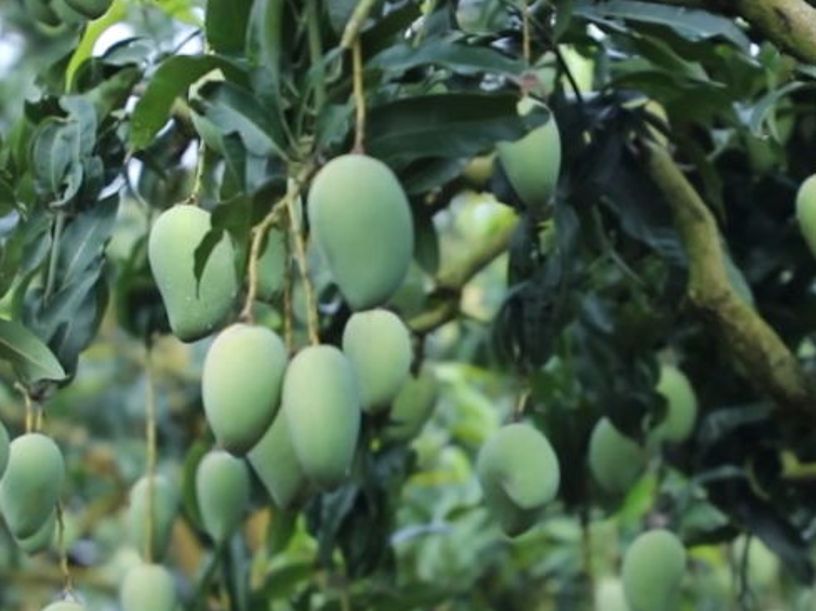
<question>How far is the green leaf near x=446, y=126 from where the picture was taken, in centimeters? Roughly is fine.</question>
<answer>162 cm</answer>
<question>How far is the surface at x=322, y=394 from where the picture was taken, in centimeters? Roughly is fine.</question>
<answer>149 cm</answer>
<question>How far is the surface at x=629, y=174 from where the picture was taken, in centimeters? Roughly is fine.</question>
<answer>215 cm</answer>
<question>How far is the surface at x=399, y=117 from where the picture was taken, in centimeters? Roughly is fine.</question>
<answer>162 cm</answer>
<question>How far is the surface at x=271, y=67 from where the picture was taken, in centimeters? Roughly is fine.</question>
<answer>168 cm</answer>
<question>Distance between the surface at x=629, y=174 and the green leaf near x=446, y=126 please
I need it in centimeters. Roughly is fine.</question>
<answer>56 cm</answer>
